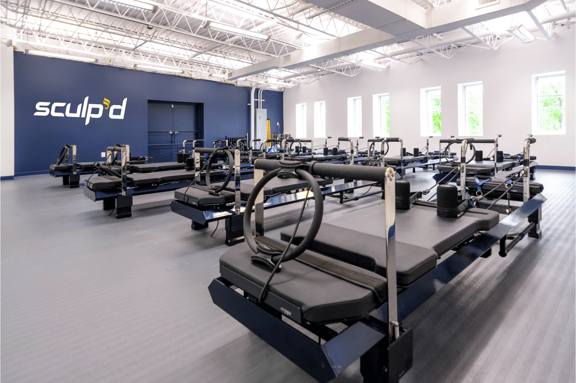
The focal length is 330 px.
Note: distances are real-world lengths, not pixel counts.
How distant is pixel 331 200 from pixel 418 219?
3466 millimetres

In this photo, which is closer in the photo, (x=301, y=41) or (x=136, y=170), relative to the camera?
(x=136, y=170)

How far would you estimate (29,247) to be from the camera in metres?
3.30

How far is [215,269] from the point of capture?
2688mm

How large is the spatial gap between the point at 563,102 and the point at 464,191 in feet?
30.1

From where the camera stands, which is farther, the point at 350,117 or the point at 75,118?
the point at 350,117

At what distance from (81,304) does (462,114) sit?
481 inches

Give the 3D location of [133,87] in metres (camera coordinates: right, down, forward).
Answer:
(-5.46, -3.67, 11.84)

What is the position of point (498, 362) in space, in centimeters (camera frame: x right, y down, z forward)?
(96, 78, 153)

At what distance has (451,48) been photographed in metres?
11.2

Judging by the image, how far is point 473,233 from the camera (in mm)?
2150

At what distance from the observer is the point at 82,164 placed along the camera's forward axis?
7844 mm

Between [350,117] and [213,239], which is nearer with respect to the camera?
[213,239]

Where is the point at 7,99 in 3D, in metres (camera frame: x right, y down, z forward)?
(-7.78, -2.56, 9.28)

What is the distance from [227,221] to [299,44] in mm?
8481

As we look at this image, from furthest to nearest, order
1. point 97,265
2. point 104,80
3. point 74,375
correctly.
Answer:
point 104,80 > point 97,265 > point 74,375

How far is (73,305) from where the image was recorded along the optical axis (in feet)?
6.95

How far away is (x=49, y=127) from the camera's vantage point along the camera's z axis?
10164 millimetres

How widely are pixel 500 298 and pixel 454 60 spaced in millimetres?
11303

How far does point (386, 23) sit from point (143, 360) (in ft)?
22.8

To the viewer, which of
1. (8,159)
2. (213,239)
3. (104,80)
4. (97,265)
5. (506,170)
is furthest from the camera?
(104,80)

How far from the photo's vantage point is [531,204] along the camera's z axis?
10.2ft

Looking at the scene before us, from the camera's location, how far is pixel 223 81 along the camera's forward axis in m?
14.3
